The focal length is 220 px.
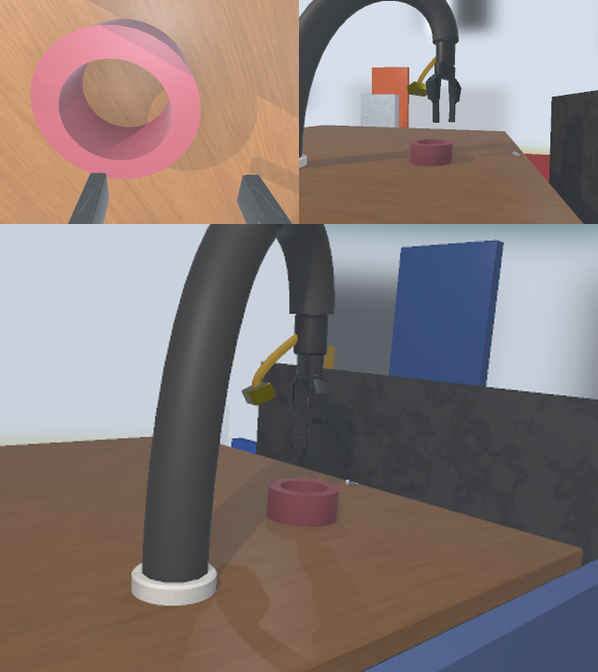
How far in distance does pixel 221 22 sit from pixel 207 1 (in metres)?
0.019

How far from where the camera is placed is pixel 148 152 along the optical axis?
0.522 feet

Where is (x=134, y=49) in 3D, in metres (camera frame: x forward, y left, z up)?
(0.125, 0.009, 0.036)

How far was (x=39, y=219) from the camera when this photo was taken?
0.274 m

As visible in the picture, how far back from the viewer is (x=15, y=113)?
205 millimetres

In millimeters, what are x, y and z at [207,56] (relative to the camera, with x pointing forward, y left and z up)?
(171, -46, 44)

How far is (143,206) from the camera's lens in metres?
0.253

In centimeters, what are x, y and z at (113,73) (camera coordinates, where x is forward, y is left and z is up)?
(18.2, 3.0, 3.2)

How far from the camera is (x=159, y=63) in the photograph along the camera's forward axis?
5.03 inches

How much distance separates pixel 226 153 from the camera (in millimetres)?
213

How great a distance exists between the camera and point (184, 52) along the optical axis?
0.562 feet

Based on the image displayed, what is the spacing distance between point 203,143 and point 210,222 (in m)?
0.115

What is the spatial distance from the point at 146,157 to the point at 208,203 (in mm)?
130

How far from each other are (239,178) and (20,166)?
235 millimetres

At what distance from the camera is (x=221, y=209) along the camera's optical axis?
248mm

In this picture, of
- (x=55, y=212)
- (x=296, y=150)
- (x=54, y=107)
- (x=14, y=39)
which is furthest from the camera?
(x=55, y=212)

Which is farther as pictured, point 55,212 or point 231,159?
point 55,212

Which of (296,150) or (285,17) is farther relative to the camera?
(296,150)

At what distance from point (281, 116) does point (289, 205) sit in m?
0.117

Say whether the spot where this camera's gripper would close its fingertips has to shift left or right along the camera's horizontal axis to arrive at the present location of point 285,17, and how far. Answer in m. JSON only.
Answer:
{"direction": "right", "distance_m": 0.087}

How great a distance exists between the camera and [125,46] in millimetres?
124

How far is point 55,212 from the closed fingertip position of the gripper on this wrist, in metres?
0.223

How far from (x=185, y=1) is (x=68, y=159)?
0.473ft

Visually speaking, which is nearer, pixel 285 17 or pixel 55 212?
pixel 285 17

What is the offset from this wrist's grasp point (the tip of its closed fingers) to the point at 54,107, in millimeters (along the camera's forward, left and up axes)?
(40, 75, 40)

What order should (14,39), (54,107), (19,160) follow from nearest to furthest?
(54,107) < (14,39) < (19,160)

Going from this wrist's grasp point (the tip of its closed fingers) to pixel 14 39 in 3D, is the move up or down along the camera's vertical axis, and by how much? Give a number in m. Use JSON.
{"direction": "up", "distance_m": 0.094}
